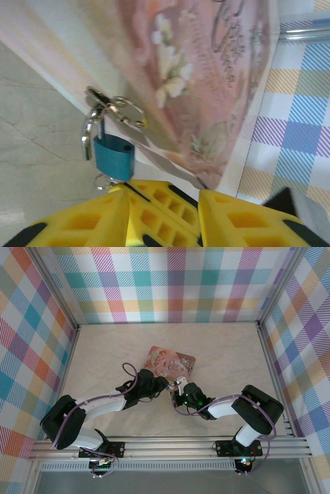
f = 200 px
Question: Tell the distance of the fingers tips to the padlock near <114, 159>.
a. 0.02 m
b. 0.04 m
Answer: b

